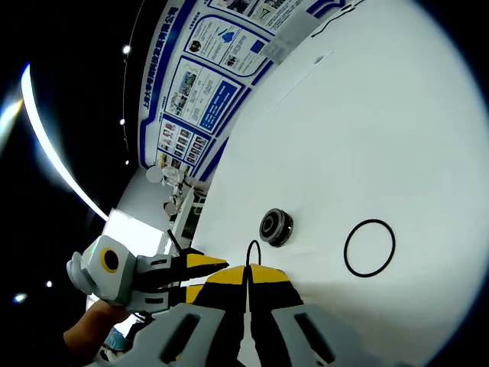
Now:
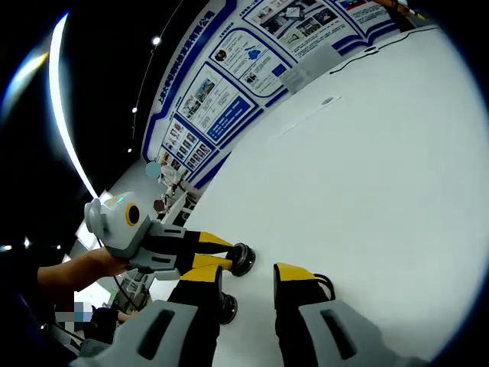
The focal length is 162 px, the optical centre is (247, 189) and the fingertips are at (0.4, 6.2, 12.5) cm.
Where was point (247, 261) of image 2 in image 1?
[286, 226]
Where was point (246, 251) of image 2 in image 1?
[283, 217]
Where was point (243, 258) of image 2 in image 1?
[281, 224]
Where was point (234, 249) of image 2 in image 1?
[268, 218]
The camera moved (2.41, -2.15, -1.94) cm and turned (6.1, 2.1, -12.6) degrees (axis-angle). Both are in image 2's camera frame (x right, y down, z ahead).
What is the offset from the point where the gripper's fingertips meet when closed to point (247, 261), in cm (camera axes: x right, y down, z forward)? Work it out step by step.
Same point in image 1: (286, 226)
Lens distortion: small
Without the rotation = (286, 226) rotated by (-6.1, -2.1, 12.6) degrees = (270, 251)
Disparity in x = 270 - 247 = 23 px
Pixels from centre = 270 - 247 = 23 px
Depth = (focal length * move right - pixels from centre * move ahead) / disparity = (162 * 2.41 - 23 * (-1.94)) / 23 = (390.42 - (-44.62)) / 23 = 435.04 / 23 = 18.9 cm
Right of the camera ~ 0.0 cm
Down from the camera ~ 9.0 cm
Offset = (right, down, depth) - fingertips = (0.0, 9.0, 18.9) - (0.4, 6.2, 12.5) = (-0.4, 2.8, 6.4) cm
Between the fingers? no
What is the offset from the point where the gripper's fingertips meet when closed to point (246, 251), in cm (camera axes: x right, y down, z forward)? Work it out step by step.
Same point in image 1: (283, 217)
Lens distortion: small
Without the rotation = (283, 217) rotated by (-6.1, -2.1, 12.6) degrees = (269, 242)
Disparity in x = 269 - 246 = 23 px
Pixels from centre = 269 - 247 = 22 px
Depth = (focal length * move right - pixels from centre * move ahead) / disparity = (162 * 2.41 - 22 * (-1.94)) / 23 = (390.42 - (-42.68)) / 23 = 433.1 / 23 = 18.8 cm
Right of the camera ~ -0.1 cm
Down from the camera ~ 7.7 cm
Offset = (right, down, depth) - fingertips = (-0.1, 7.7, 18.8) - (0.4, 6.2, 12.5) = (-0.5, 1.5, 6.3) cm
Between the fingers? no
